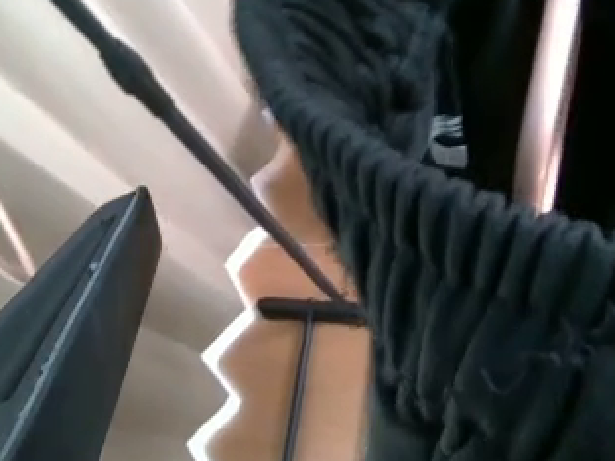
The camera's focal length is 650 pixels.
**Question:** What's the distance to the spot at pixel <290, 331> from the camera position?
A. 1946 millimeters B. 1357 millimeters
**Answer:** B. 1357 millimeters

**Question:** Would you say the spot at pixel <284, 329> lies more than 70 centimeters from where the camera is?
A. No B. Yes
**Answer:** B. Yes

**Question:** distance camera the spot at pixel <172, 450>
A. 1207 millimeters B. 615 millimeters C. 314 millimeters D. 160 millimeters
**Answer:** A. 1207 millimeters

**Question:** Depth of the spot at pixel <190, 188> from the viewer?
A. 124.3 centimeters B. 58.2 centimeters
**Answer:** A. 124.3 centimeters

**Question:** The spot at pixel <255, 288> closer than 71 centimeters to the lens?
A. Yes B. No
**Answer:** B. No

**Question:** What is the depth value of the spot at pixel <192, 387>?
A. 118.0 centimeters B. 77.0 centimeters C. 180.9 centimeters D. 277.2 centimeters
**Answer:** A. 118.0 centimeters

